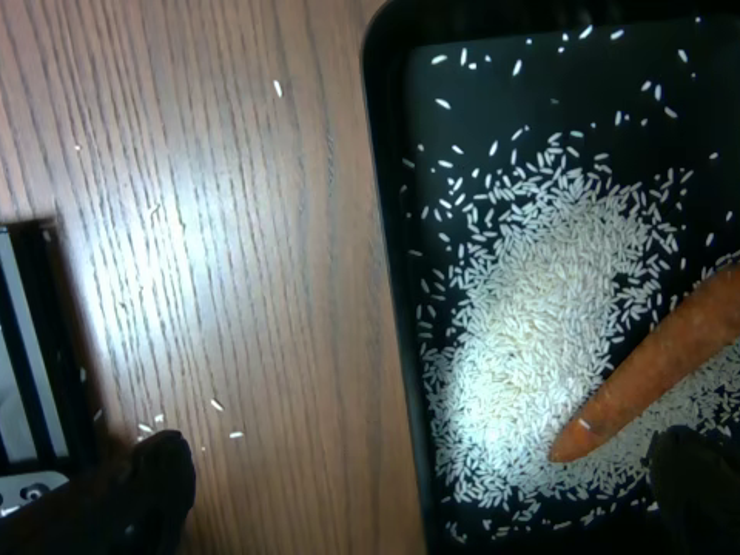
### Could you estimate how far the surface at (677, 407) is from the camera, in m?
Approximately 0.24 m.

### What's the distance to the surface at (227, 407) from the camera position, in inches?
Maybe 10 in.

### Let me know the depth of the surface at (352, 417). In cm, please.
That's 25 cm.

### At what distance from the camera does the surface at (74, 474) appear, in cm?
Looks like 24 cm.

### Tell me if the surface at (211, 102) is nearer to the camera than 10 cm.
Nope

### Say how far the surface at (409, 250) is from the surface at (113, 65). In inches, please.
Around 6 in, point to point.

